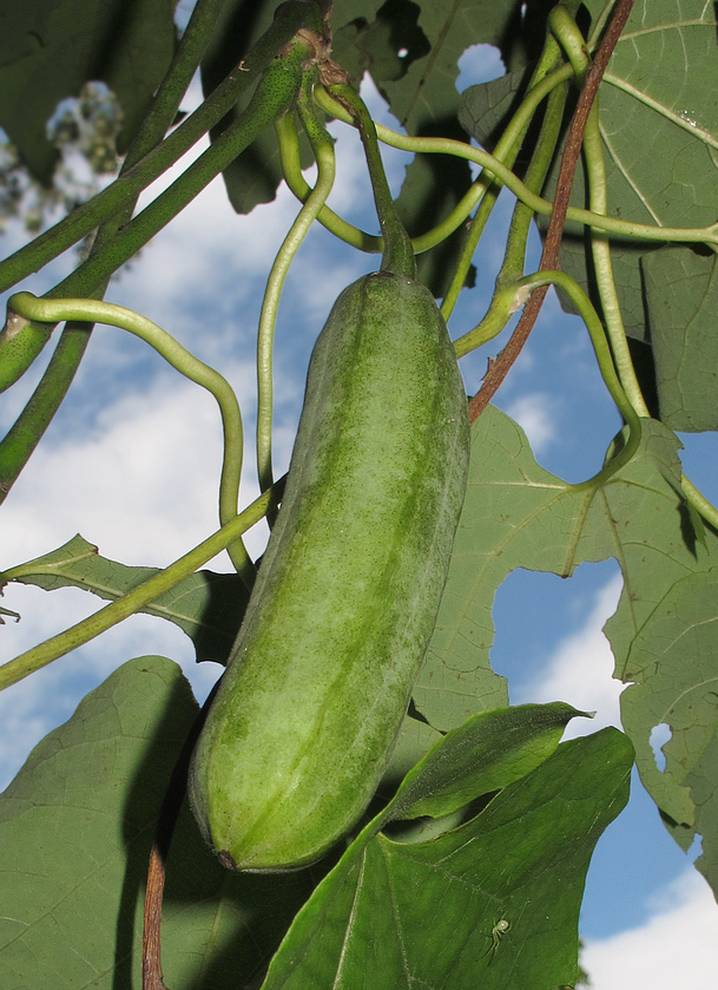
true length of the cucumber-shaped fruit at (340, 583):
4 inches
the cucumber-shaped fruit at (340, 583) breadth:
1 inch
shallower of the cucumber-shaped fruit at (340, 583) and the twining stem at (278, 277):
The cucumber-shaped fruit
true distance the cucumber-shaped fruit at (340, 583) to the twining stem at (278, 277):
3 inches
